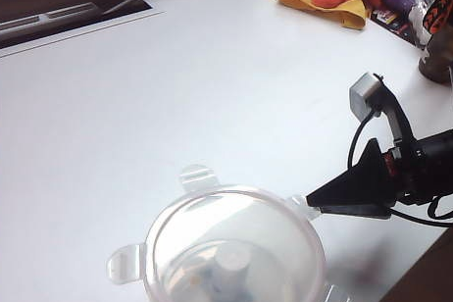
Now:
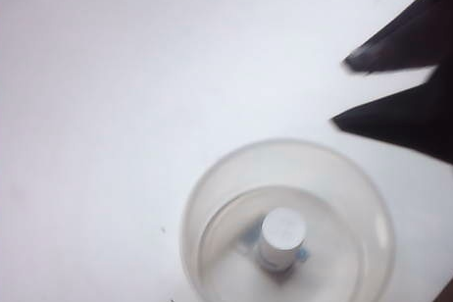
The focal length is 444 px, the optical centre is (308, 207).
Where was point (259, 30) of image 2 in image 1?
[212, 126]
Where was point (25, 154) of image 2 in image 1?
[7, 207]
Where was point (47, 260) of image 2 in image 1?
[13, 290]
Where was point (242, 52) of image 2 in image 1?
[198, 140]
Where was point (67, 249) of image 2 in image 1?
[31, 282]
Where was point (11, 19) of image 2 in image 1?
[9, 108]
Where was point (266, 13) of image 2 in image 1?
[219, 114]
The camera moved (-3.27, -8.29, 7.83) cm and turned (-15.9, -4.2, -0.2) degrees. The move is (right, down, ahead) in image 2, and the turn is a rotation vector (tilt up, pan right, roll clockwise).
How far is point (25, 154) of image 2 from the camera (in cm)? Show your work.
In image 1: (7, 207)
Lens distortion: small
Corrected for the turn = (7, 207) rotated by (15.9, 4.2, 0.2) degrees = (42, 82)
Parallax in y = 82 - 154 = -72 px
Pixels from centre = 82 - 207 = -125 px
Depth = (focal length × move down - pixels from centre × move ahead) / parallax = (444 × (-8.29) - (-125) × 7.83) / (-72) = (-3680.76 - (-978.75)) / (-72) = -2702.01 / (-72) = 37.5 cm
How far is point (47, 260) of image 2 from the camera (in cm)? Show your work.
In image 1: (13, 290)
Lens distortion: small
Corrected for the turn = (13, 290) rotated by (15.9, 4.2, 0.2) degrees = (61, 164)
Parallax in y = 164 - 260 = -96 px
Pixels from centre = 164 - 207 = -43 px
Depth = (focal length × move down - pixels from centre × move ahead) / parallax = (444 × (-8.29) - (-43) × 7.83) / (-96) = (-3680.76 - (-336.69)) / (-96) = -3344.07 / (-96) = 34.8 cm
